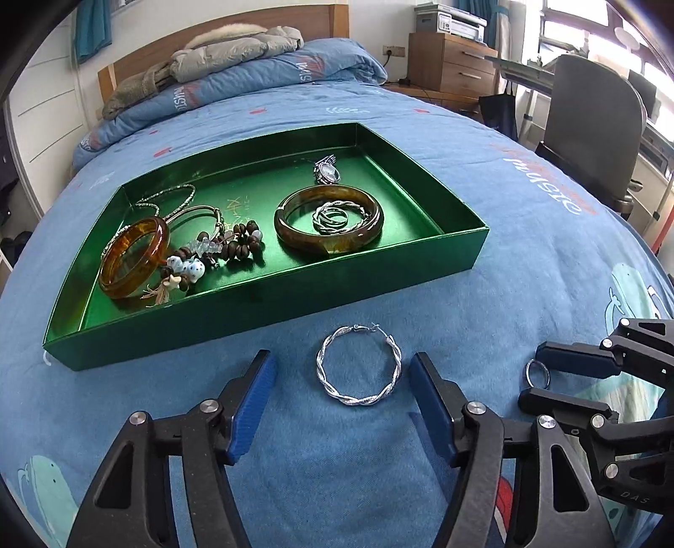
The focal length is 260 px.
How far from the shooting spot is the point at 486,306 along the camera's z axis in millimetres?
136

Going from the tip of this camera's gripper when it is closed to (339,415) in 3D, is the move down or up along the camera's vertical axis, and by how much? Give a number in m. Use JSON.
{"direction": "down", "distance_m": 0.020}

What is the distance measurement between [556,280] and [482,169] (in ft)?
0.591

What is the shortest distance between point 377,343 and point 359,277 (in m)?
0.033

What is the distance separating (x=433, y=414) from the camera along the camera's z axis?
0.082 m

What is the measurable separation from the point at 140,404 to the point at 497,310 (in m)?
0.212

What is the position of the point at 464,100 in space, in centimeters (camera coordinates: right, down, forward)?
(77.7, -119.4, 120.2)

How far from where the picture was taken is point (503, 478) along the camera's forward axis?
77mm

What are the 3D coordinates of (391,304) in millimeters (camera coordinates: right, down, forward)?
(26, 10, 137)

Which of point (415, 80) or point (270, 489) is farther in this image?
point (415, 80)

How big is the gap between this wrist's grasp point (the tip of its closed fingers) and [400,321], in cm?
3.5

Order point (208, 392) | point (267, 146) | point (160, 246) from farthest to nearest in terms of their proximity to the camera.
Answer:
point (267, 146) → point (160, 246) → point (208, 392)

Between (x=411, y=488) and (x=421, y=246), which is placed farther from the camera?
(x=421, y=246)

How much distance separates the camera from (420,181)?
0.187 meters

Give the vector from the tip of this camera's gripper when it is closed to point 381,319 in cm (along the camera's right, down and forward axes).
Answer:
(2.0, -1.8, 0.1)

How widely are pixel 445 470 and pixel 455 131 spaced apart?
0.488m

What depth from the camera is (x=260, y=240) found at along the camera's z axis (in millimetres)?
169

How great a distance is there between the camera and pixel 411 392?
0.107m

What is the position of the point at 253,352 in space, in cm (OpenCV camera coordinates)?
(-4.4, 3.2, 12.1)

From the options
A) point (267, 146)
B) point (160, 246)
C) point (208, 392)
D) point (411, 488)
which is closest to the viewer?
point (411, 488)

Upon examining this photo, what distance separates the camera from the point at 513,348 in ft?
0.389

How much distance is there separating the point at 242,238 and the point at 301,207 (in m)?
0.054

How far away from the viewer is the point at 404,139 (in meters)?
0.318

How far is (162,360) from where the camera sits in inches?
4.54

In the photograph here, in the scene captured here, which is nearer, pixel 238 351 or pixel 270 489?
pixel 270 489

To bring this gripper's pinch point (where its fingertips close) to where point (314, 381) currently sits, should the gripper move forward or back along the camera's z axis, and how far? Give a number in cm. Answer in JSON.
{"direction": "back", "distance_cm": 1.9}

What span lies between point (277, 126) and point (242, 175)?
8.31 inches
